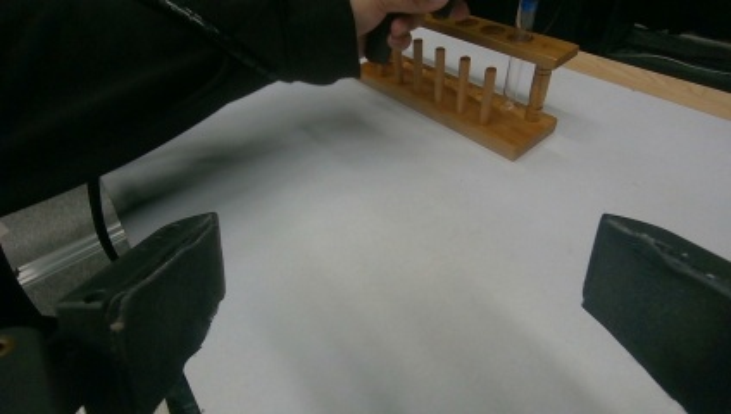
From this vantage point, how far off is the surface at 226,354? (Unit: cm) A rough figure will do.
24 cm
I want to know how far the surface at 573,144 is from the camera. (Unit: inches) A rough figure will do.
14 in
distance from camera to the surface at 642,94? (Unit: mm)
402 mm
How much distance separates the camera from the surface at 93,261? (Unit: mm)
1161 mm
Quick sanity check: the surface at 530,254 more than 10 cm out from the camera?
yes
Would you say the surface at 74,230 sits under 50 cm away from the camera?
no
